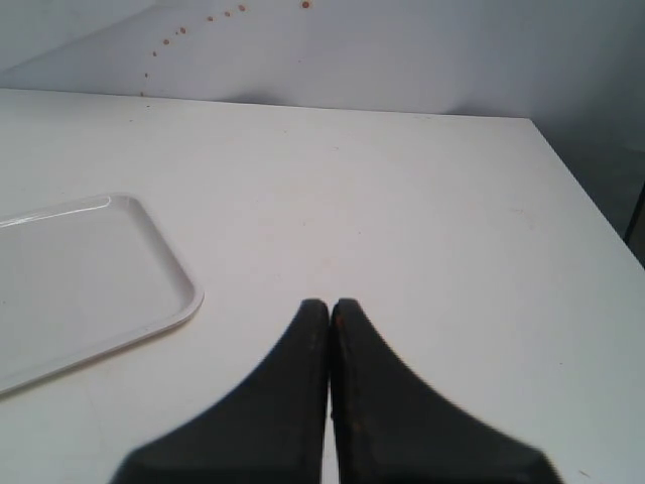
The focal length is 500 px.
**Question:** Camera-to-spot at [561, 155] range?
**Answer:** Around 74.7 centimeters.

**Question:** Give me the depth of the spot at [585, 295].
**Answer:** Around 40.9 centimeters.

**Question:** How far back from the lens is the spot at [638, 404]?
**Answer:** Around 32.2 centimeters.

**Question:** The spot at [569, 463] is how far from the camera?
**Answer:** Around 28.7 centimeters.

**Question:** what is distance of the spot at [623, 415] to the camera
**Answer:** Around 31.5 centimeters.

